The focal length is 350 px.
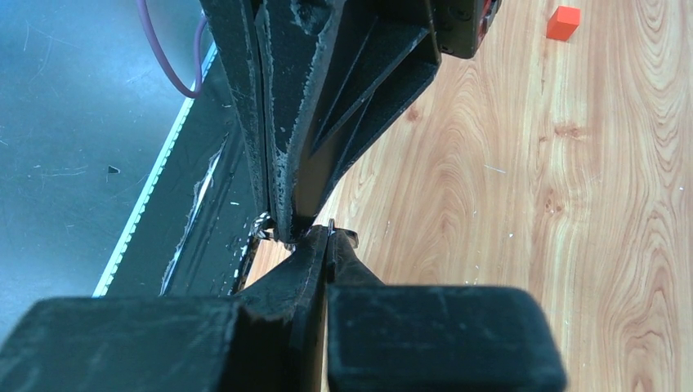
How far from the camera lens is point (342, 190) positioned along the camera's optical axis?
1.193 feet

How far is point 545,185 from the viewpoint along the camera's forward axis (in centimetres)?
35.8

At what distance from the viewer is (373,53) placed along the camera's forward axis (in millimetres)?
99

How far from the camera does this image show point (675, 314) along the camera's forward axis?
314mm

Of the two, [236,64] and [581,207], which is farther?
[581,207]

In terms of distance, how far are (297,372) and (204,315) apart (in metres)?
0.03

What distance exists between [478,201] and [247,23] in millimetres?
325

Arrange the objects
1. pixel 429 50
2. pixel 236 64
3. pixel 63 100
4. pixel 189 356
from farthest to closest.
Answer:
pixel 63 100, pixel 429 50, pixel 236 64, pixel 189 356

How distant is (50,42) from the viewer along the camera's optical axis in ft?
1.44

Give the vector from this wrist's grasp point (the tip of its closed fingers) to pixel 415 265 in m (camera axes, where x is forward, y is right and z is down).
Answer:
(0.187, 0.075, 0.050)

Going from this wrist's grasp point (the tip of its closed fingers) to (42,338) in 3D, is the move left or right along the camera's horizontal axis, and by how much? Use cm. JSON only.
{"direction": "left", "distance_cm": 2.1}

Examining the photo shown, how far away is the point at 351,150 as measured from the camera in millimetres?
121

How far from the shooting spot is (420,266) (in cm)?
33.5

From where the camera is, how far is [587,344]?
1.010ft

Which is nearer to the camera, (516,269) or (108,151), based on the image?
(516,269)

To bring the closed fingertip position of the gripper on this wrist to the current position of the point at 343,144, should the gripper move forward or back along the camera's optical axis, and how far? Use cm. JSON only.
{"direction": "back", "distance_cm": 3.3}

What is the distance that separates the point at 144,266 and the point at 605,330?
43.4cm

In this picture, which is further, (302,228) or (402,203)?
(402,203)

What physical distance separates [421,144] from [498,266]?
0.475ft

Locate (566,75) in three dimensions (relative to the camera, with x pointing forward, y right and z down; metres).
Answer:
(0.402, 0.259, -0.137)

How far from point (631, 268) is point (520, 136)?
0.16m

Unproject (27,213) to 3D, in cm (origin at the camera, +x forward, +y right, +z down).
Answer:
(36.4, -33.1, 2.0)

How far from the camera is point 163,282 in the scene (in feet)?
1.10

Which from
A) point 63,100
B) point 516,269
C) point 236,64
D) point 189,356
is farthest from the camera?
point 63,100

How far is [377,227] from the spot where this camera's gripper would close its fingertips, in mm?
205

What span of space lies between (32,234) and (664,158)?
0.66 m

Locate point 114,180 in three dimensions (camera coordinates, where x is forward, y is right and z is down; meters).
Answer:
(0.373, -0.246, -0.015)
